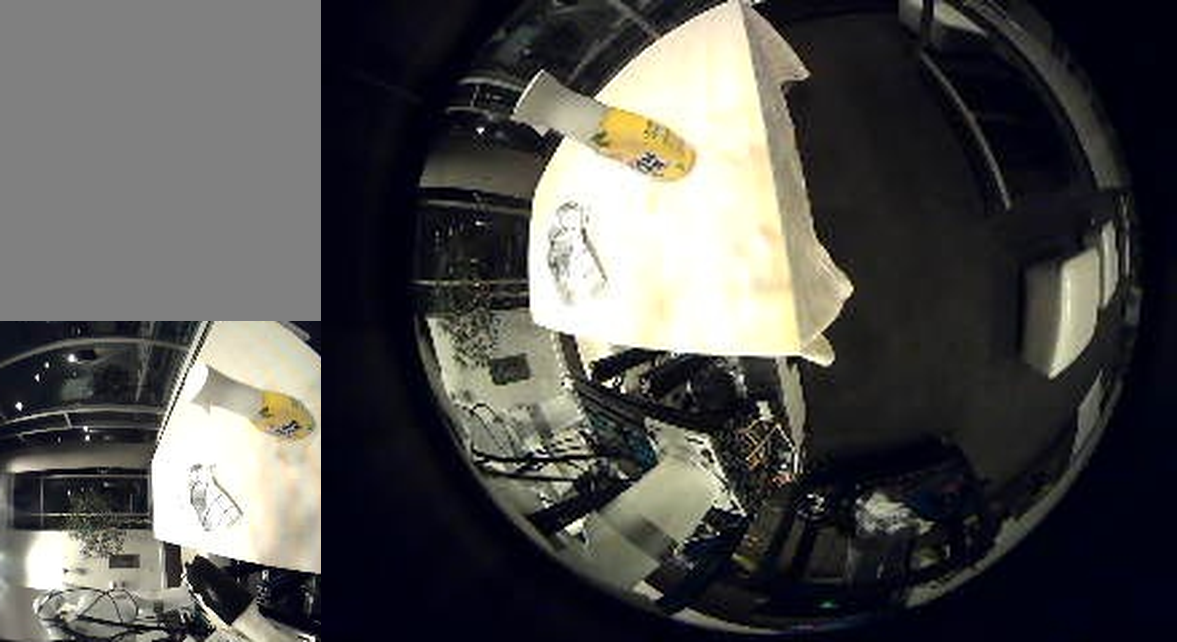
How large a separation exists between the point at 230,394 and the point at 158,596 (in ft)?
2.172

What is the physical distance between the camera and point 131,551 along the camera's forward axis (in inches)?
124.35

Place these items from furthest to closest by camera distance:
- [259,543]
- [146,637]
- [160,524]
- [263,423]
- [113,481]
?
[113,481] > [160,524] > [146,637] > [259,543] > [263,423]

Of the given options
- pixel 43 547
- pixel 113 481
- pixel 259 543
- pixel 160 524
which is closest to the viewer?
pixel 259 543

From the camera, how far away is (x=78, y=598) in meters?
0.411

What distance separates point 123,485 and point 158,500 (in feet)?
9.091

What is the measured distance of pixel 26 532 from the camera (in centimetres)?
257.9

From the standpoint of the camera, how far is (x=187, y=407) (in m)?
0.839

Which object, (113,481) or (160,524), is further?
(113,481)

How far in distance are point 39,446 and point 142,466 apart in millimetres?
2427

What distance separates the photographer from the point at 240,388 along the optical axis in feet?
0.575

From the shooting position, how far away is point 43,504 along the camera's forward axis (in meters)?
3.075

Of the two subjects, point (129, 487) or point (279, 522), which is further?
point (129, 487)

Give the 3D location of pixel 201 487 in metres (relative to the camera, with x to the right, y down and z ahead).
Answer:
(0.158, 0.020, 0.566)

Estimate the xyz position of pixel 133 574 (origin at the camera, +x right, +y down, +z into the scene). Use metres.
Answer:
(-0.612, 2.104, 2.916)

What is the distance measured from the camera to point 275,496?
29.8 cm

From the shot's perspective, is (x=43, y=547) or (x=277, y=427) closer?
(x=277, y=427)

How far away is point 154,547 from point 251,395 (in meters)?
3.623

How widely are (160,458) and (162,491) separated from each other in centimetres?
34.3

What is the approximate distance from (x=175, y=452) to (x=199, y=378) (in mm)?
862

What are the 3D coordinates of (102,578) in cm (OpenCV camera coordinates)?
(-128.7, 210.7, 267.4)

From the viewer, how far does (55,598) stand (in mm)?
377

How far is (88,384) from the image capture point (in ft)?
10.487
